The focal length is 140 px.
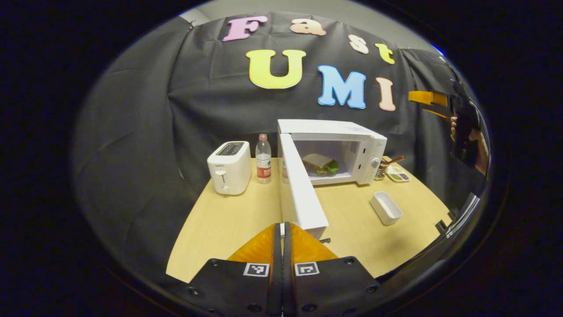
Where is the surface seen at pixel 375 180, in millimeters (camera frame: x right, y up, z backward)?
(521, -121, -643)

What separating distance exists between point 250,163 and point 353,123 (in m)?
0.607

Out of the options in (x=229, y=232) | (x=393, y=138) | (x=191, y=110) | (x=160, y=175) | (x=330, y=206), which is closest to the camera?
(x=229, y=232)

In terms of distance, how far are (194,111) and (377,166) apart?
41.73 inches

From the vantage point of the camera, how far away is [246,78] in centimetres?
65.4

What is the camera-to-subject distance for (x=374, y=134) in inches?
19.85

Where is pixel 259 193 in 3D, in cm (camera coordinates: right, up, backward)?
(-9.0, -15.5, -56.3)

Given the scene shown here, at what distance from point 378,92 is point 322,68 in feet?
1.576

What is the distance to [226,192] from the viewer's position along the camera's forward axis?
51.6 centimetres

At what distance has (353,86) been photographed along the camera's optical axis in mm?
733

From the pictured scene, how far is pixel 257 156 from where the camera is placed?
58.3 centimetres

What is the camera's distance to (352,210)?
46.0cm

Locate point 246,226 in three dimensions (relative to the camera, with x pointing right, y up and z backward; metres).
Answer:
(-0.113, -0.240, -0.404)

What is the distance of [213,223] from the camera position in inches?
15.40

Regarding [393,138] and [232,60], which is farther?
[393,138]

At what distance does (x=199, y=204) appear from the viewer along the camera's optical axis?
18.51 inches

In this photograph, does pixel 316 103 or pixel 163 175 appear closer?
pixel 163 175

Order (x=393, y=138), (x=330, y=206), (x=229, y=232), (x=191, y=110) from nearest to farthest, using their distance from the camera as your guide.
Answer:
(x=229, y=232)
(x=330, y=206)
(x=191, y=110)
(x=393, y=138)

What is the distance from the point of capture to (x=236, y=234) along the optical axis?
36.6 cm

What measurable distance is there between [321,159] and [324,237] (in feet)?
1.452

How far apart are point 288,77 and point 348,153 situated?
58.7 cm

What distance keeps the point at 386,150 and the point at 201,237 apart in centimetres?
130.9
